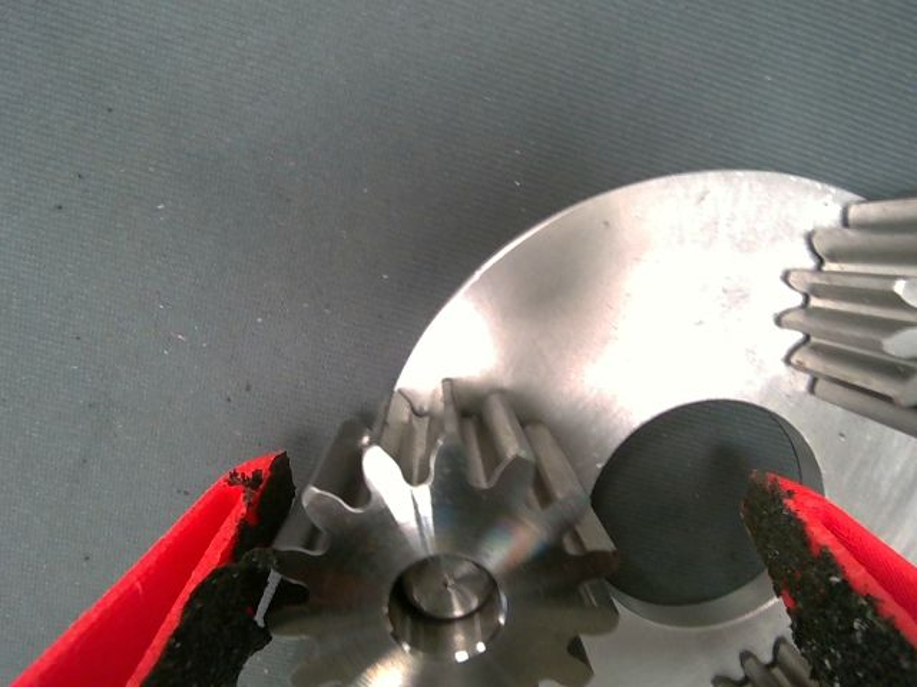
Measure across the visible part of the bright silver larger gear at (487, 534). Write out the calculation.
Physical size ~ 4.5 cm
Edge pixels: (281, 534), (605, 534)
Size in pixels = 605 - 281 = 324 px
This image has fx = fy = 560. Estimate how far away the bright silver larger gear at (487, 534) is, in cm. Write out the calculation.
Depth = focal length * physical size / size in pixels = 560 * 4.5 / 324 = 7.8 cm
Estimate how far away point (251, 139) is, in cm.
10.3
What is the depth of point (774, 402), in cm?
11.4
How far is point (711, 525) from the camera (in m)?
0.12
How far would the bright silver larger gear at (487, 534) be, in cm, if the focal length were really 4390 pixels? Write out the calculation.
Depth = focal length * physical size / size in pixels = 4390 * 4.5 / 324 = 61.0 cm
